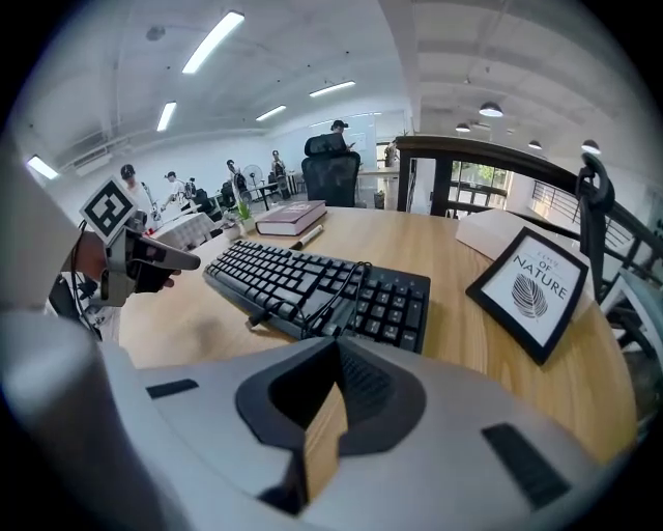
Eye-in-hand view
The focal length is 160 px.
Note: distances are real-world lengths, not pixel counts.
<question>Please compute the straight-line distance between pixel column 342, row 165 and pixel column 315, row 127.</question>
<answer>480.1cm.</answer>
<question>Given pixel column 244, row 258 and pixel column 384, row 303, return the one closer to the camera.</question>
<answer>Pixel column 384, row 303.</answer>
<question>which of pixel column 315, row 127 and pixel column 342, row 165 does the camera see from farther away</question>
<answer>Pixel column 315, row 127.</answer>
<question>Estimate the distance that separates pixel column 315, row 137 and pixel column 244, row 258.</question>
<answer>127.0cm.</answer>
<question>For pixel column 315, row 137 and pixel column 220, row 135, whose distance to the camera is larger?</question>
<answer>Pixel column 220, row 135.</answer>
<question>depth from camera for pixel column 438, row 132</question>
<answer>407.3cm.</answer>
